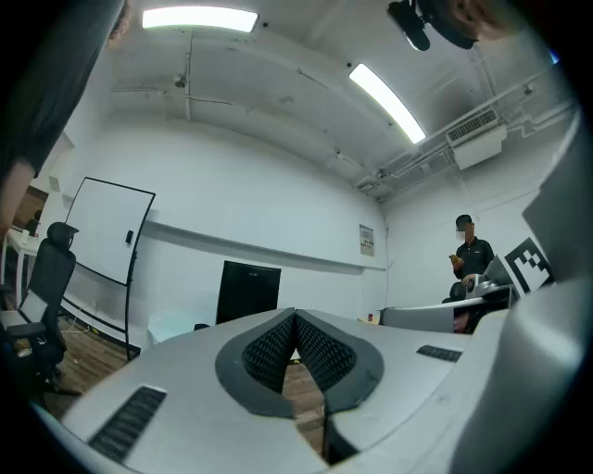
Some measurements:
| the spot at <344, 268> depth estimate | 2.17 m |
| the spot at <321, 170> camera depth | 2.26 m |
| depth of the spot at <327, 166> | 2.14 m |
